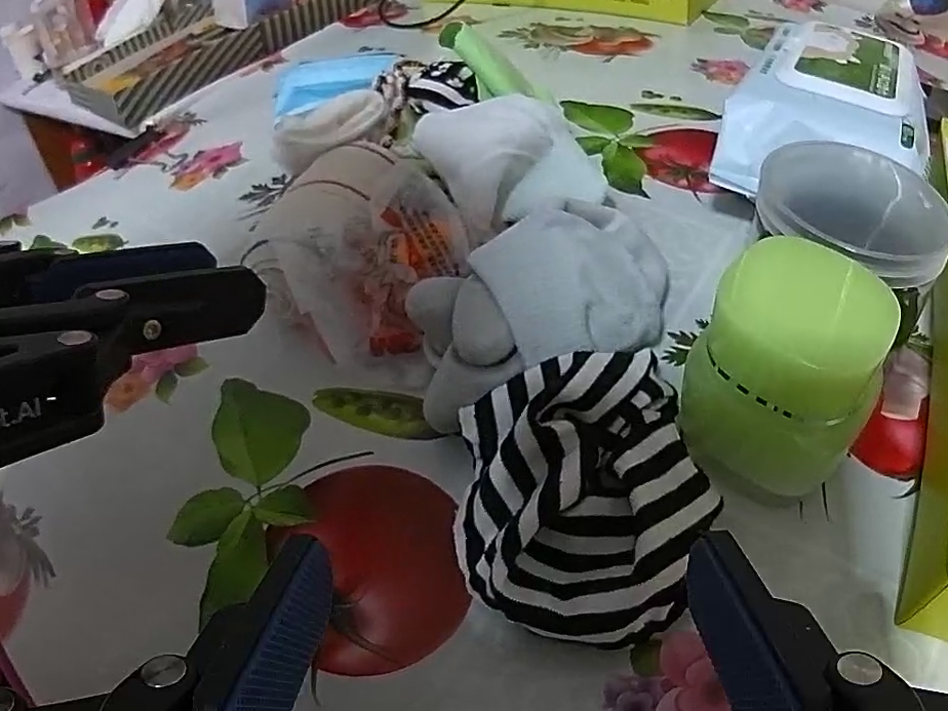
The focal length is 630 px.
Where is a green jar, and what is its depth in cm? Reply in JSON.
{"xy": [790, 368], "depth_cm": 13.6}
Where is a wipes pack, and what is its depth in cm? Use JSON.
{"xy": [826, 102], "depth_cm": 22.1}
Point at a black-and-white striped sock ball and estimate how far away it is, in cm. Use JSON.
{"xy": [580, 502], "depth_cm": 15.2}
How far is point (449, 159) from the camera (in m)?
0.231
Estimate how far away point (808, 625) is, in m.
0.083
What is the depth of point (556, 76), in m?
0.382
